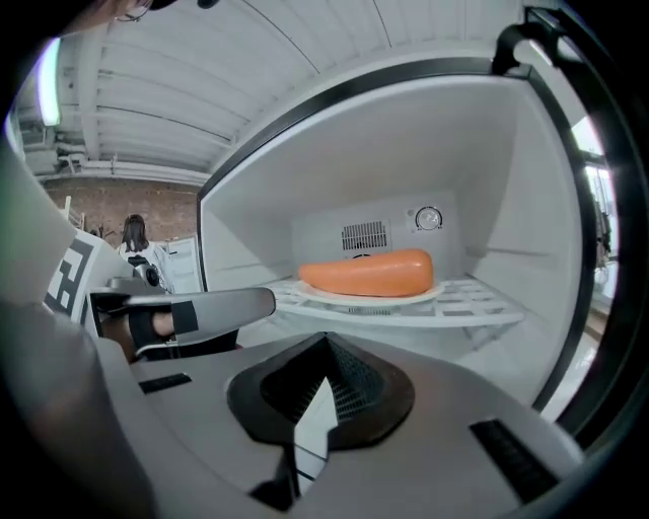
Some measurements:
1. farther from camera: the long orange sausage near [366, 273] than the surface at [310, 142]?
Yes.
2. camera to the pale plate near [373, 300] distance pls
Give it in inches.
5.8 in.
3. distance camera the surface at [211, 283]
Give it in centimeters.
20.6 cm.
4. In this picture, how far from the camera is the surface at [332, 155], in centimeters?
13.1 cm.
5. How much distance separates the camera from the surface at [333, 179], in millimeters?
179 mm.
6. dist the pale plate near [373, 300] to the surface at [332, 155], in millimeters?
149 mm.
